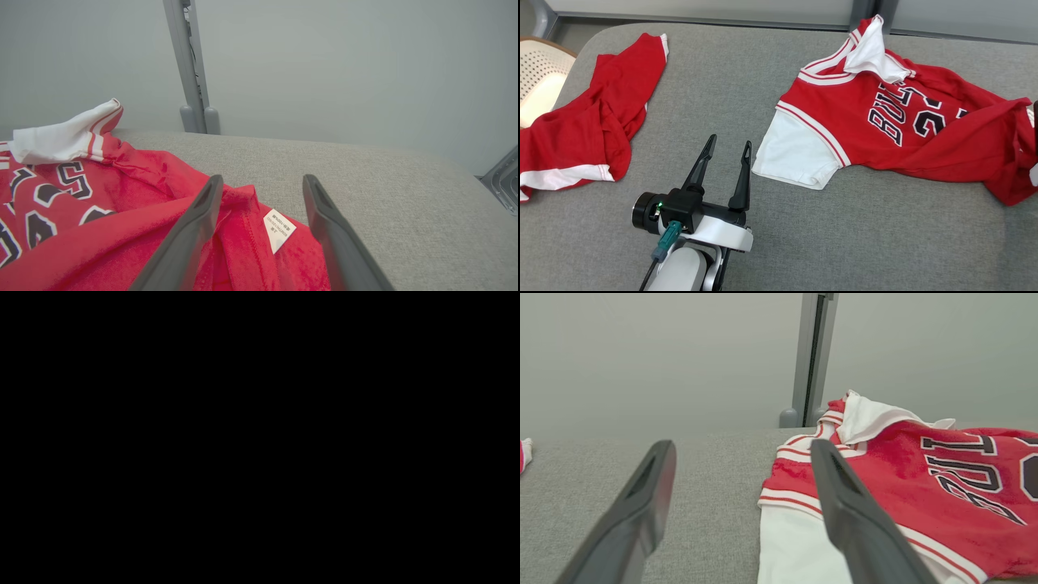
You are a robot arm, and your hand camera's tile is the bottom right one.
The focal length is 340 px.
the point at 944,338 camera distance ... 727 mm
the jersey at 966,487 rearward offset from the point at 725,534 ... 47 mm
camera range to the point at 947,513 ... 261 mm
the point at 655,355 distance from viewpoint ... 621 mm
